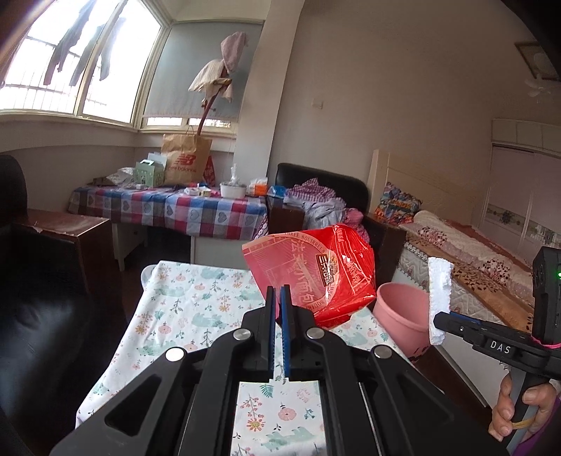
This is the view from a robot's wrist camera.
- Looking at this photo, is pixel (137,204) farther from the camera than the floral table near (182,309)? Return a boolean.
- true
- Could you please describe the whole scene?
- A long table with a white floral covering stands in a tall room, with black gripper arms reaching over it and a red bag-like item at their tips. Behind it are a checked cloth-covered surface with a brown paper bag, dark seats, and a pink bin beside a bed-like area with patterned fabric. Clothes hang near the bright windows on the left, and a hand holds another dark device at the right edge.
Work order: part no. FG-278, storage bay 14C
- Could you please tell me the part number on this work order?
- FG-278
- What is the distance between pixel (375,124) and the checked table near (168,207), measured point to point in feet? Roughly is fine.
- 6 ft
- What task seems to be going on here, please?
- A gripper seems to be picking up or moving a red bag-like item.
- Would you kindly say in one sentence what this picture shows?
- It shows a lived-in room seen from a gripper's camera, with dark gripper arms holding a red item above a flower-patterned table.
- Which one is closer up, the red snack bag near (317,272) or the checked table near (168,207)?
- the red snack bag
